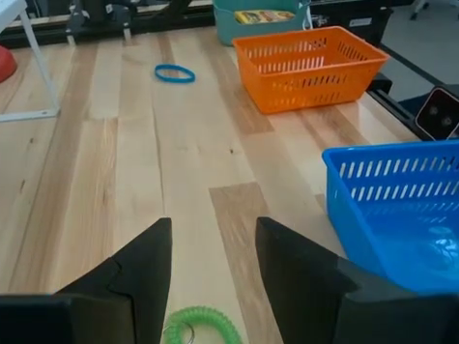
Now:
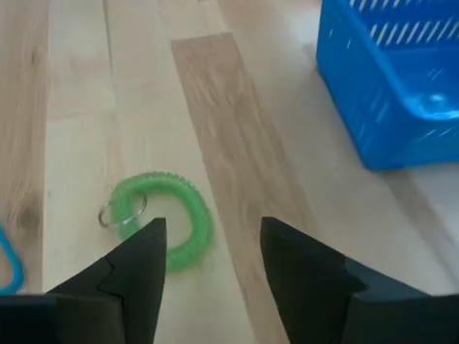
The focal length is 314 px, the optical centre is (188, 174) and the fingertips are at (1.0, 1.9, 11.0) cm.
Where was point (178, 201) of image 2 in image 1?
[218, 334]
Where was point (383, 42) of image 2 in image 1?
[363, 199]
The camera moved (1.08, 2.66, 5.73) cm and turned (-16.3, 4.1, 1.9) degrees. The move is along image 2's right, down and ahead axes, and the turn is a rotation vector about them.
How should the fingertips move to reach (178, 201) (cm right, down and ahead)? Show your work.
Same point in image 1: (218, 334)
Lens distortion: small
With the camera's turn undone = (218, 334) rotated by (16.3, -4.1, -1.9) degrees = (197, 232)
Parallax in y = 232 - 201 = 31 px
Pixels from centre = 232 - 174 = 58 px
Depth = (focal length * move down - pixels from centre * move ahead) / parallax = (314 * 2.66 - 58 * 5.73) / 31 = (835.24 - 332.34) / 31 = 502.9 / 31 = 16.2 cm
Right of the camera = (x - centre x) * depth / focal length = (178 - 188) * 16.2 / 314 = -0.5 cm
Down from the camera = (y - centre y) * depth / focal length = (201 - 174) * 16.2 / 314 = 1.4 cm
Offset = (right, down, depth) - fingertips = (-0.5, 1.4, 16.2) - (1.0, 1.9, 11.0) = (-1.5, -0.5, 5.2) cm
If I closed now, would that point be between the fingertips? no
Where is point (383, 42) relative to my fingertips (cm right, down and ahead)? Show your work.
Same point in image 1: (363, 199)
Lens distortion: small
With the camera's turn undone = (363, 199) rotated by (16.3, -4.1, -1.9) degrees = (337, 104)
Parallax in y = 104 - 42 = 62 px
Pixels from centre = 104 - 174 = -70 px
Depth = (focal length * move down - pixels from centre * move ahead) / parallax = (314 * 2.66 - (-70) * 5.73) / 62 = (835.24 - (-401.1)) / 62 = 1236.34 / 62 = 19.9 cm
Right of the camera ~ 12.5 cm
Down from the camera ~ -8.6 cm
Offset = (right, down, depth) - fingertips = (12.5, -8.6, 19.9) - (1.0, 1.9, 11.0) = (11.5, -10.5, 8.9) cm
If I closed now, would that point be between the fingertips? no
